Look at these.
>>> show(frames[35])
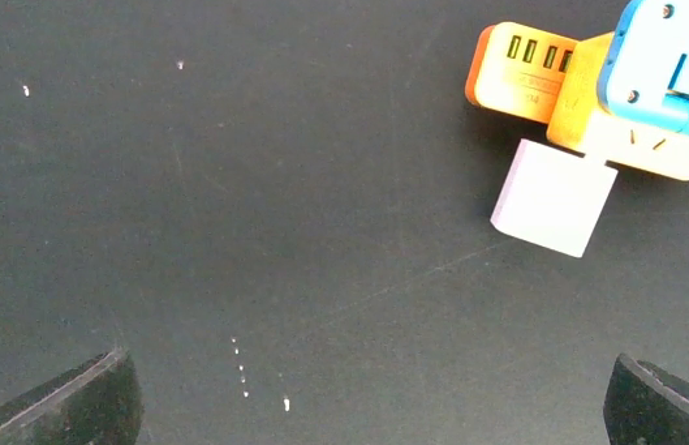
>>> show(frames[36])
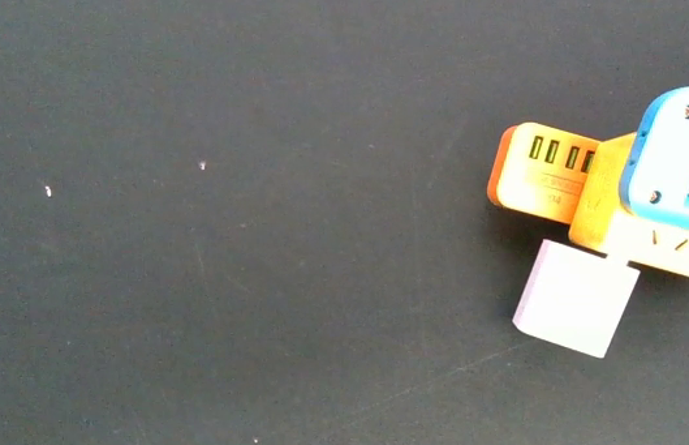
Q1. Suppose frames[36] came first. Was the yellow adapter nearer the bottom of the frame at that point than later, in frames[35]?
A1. yes

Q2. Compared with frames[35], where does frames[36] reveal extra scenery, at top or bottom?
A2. top

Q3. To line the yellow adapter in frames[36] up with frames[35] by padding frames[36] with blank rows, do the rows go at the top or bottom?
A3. bottom

